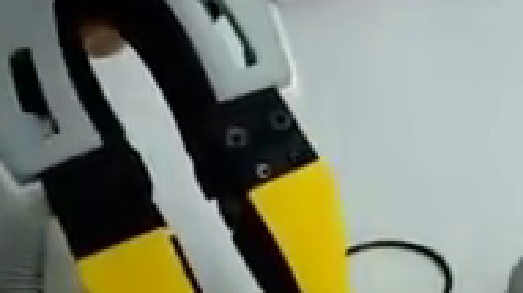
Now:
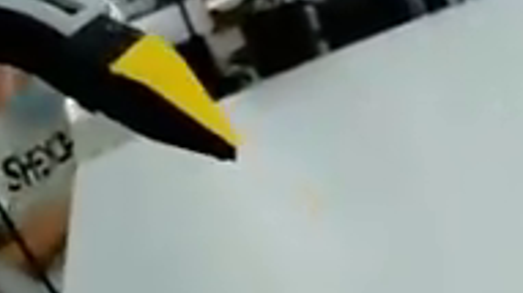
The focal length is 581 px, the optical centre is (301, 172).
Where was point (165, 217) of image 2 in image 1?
hidden
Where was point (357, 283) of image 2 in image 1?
[355, 150]
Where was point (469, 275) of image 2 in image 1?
[456, 161]
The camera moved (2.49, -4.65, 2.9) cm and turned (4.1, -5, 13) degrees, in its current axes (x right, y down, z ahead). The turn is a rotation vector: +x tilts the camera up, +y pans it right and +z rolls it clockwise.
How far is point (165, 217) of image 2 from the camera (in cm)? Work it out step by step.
Same point in image 1: hidden, so can't triangulate
Depth ≈ 37.6 cm
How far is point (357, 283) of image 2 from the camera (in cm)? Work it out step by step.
Same point in image 1: (355, 150)
Lens distortion: small
With the camera's turn undone = (355, 150) rotated by (-4.1, 5, -13) degrees = (404, 174)
Disparity in y = 174 - 283 = -109 px
Pixels from centre = 174 - 172 = 2 px
Depth = (focal length · move down - pixels from centre · move ahead) / disparity = (581 · (-4.65) - 2 · 2.9) / (-109) = (-2701.65 - 5.8) / (-109) = -2707.45 / (-109) = 24.8 cm
